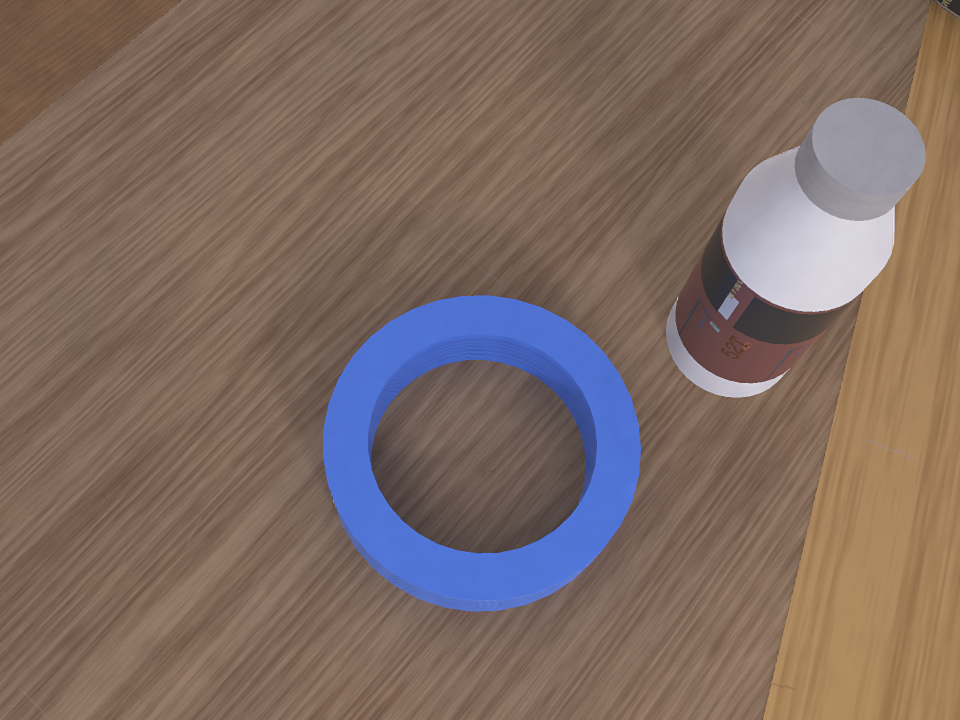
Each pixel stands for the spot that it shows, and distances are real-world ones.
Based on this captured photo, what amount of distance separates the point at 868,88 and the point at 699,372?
16.1 cm

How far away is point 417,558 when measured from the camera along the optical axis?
12.42 inches

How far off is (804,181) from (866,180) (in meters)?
0.017

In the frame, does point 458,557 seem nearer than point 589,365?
Yes

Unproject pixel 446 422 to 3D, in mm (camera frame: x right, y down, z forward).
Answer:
(-12, 22, 358)

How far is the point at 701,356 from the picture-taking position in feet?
1.152

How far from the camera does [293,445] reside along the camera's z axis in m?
0.352

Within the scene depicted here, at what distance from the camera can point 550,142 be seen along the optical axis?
406 millimetres

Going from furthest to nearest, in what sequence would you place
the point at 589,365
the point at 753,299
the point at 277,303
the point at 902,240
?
the point at 902,240 > the point at 277,303 > the point at 589,365 > the point at 753,299

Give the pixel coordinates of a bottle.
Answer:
(795, 248)

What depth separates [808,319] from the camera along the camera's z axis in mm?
304

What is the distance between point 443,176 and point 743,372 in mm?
140

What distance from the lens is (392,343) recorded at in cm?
34.3

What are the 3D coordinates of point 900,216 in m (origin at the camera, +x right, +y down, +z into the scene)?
(0.169, -0.058, 0.402)

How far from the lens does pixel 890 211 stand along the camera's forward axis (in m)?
0.276

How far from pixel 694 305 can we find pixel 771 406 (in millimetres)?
57

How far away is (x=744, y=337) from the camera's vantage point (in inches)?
12.75

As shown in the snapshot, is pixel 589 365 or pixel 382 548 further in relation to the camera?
pixel 589 365
